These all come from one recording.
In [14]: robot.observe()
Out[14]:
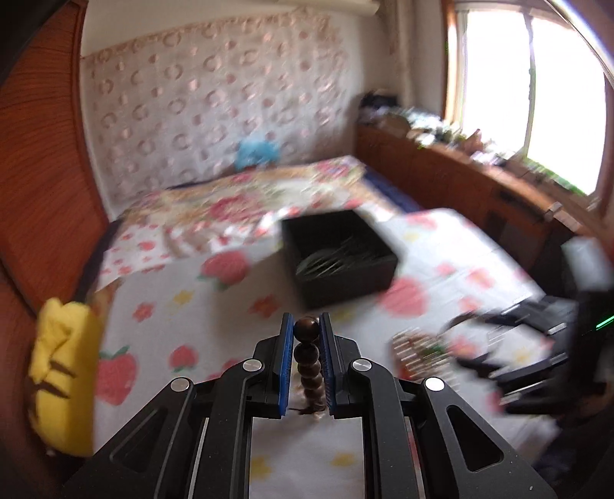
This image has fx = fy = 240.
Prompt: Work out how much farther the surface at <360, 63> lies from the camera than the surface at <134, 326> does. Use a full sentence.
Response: The front-to-back separation from the surface at <134, 326> back to the surface at <360, 63> is 53.2 in.

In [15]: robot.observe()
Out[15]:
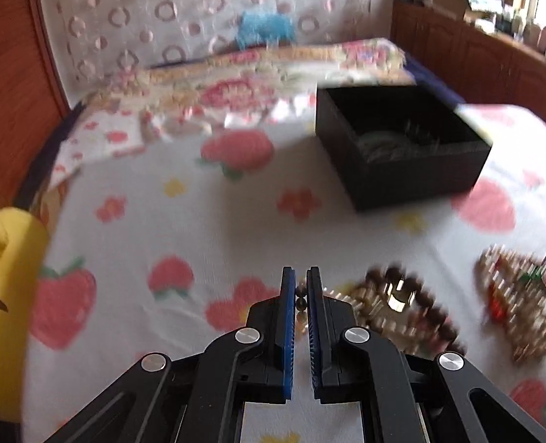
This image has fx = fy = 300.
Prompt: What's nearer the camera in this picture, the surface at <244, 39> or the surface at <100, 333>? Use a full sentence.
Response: The surface at <244, 39> and the surface at <100, 333> differ in depth, and the closer of them is the surface at <100, 333>.

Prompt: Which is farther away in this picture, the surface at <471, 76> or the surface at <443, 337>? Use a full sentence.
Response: In this photo, of the surface at <471, 76> and the surface at <443, 337>, the more distant one is the surface at <471, 76>.

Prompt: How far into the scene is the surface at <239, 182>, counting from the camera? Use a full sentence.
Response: The camera sees the surface at <239, 182> at a depth of 10.6 in.

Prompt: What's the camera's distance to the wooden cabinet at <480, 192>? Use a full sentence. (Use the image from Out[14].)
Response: Measured from the camera, the wooden cabinet at <480, 192> is 41.4 in away.

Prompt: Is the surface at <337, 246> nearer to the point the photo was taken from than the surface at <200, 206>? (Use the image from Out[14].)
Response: Yes

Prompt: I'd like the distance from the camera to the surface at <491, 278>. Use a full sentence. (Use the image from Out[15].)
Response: The range from the camera to the surface at <491, 278> is 7.0 in.

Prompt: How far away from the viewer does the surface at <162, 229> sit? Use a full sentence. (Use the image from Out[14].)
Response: The camera is separated from the surface at <162, 229> by 35.0 in.

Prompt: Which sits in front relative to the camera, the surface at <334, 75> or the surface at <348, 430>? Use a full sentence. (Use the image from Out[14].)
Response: Between the surface at <334, 75> and the surface at <348, 430>, the one that comes first in depth is the surface at <348, 430>.

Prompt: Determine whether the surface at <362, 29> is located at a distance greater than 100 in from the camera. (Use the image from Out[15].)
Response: No

